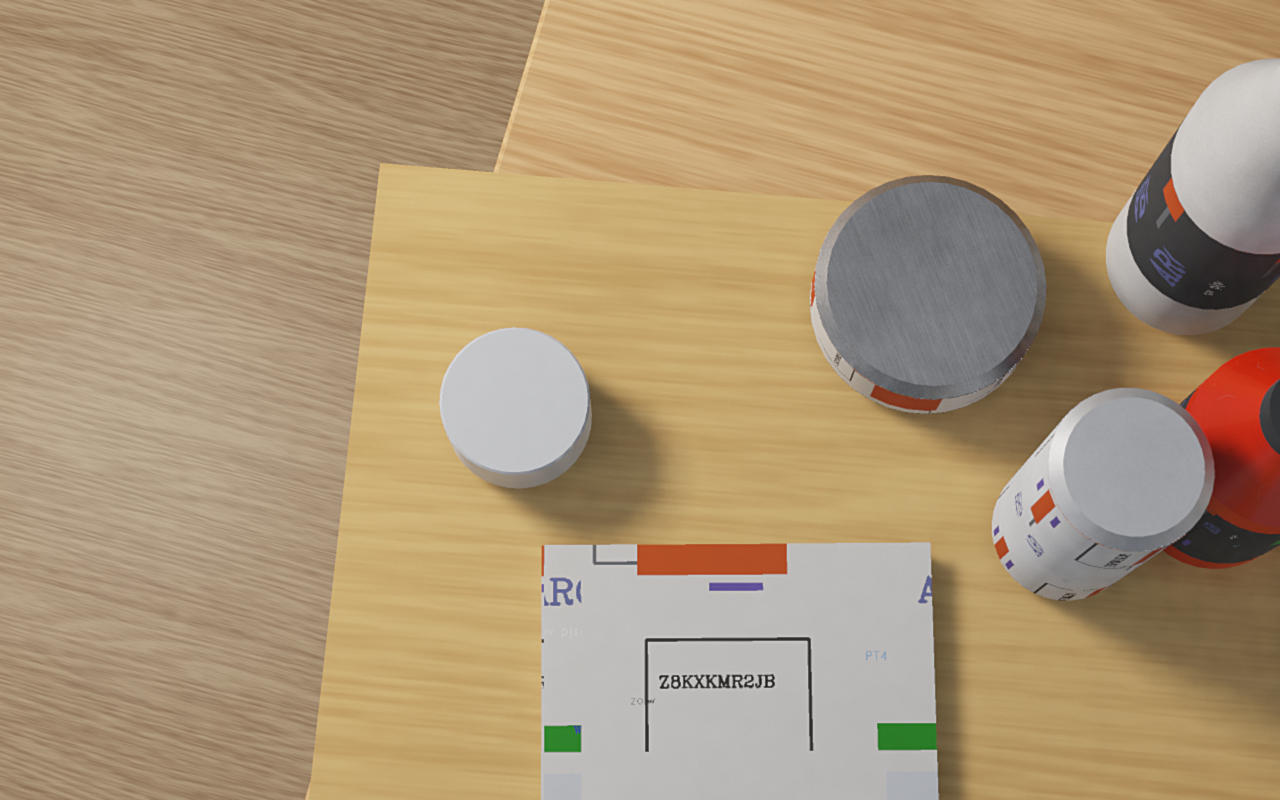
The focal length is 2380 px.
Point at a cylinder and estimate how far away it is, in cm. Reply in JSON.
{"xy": [516, 407], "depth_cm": 86.3}
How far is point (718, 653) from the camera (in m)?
0.866
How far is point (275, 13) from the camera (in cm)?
173.2
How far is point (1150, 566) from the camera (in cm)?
88.1
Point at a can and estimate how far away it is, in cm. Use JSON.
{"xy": [927, 294], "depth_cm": 86.7}
